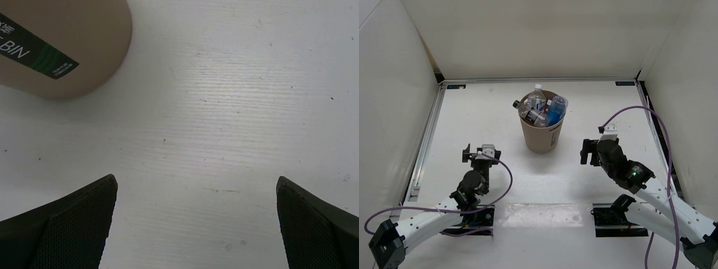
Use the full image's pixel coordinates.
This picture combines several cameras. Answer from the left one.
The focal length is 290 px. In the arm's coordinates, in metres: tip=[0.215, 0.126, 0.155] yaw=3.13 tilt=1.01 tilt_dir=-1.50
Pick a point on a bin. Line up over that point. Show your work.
Bin: pixel (53, 30)
Where the gripper would land: (220, 184)
Gap right in the picture ≈ -0.110 m
Gap up in the picture ≈ 0.110 m
Picture right, in the arm's axes = (cos(yaw), sin(yaw)) = (cos(3.13), sin(3.13)) = (-1.000, 0.012)
Picture up, in the arm's axes = (-sin(yaw), cos(yaw)) = (-0.012, -1.000)
Move = gap right × picture right + gap up × picture up = -0.110 × (-1.000, 0.012) + 0.110 × (-0.012, -1.000) = (0.109, -0.111) m
Target = tip + move = (0.215, 0.126) + (0.109, -0.111) = (0.324, 0.015) m
Length of the move = √(0.109² + (-0.111)²) = 0.156 m
Lined up before the move (within 0.02 m)? 0.156 ≥ 0.02, so no
